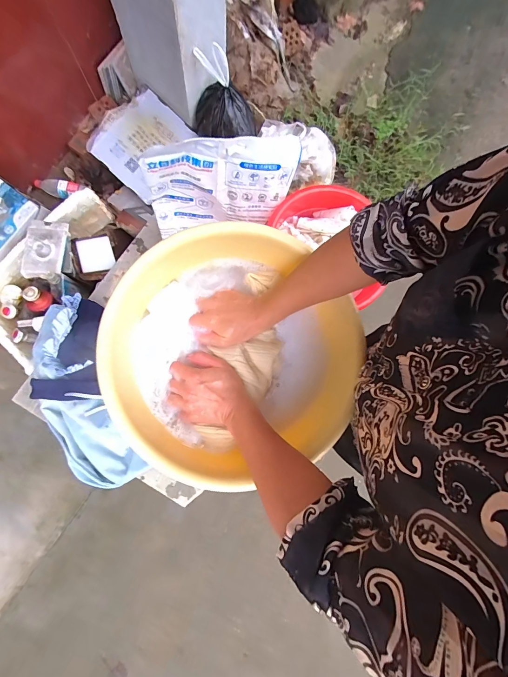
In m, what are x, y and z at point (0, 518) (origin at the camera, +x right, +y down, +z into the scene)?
(-1.043, 0.741, 1.307)

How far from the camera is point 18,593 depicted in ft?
4.063

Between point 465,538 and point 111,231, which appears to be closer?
point 465,538

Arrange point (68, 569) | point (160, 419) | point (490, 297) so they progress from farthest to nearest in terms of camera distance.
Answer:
point (68, 569) → point (160, 419) → point (490, 297)

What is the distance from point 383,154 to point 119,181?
1.285 metres

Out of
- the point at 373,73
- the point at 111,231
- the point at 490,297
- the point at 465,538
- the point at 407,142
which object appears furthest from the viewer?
the point at 373,73

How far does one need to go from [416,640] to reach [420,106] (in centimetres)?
218.7

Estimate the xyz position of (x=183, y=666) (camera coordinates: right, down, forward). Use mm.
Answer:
(-272, 1256, 1218)

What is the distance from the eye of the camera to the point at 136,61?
1289 millimetres

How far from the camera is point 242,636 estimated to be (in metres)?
1.251

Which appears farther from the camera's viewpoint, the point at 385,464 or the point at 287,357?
the point at 287,357

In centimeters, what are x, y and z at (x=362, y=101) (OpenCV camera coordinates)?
(58.2, -127.6, 171.2)

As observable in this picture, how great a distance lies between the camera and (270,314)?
481 mm

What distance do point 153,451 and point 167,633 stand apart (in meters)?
1.296

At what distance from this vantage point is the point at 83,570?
125.8 cm

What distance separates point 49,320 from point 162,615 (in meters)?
1.212

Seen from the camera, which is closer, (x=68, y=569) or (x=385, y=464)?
(x=385, y=464)

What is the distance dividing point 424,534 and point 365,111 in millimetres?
2043

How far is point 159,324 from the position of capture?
1.686 ft

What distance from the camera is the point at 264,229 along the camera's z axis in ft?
1.569

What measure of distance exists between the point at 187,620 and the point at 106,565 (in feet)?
1.275

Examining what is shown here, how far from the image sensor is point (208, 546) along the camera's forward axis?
4.259 ft

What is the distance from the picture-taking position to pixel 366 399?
34.6 cm
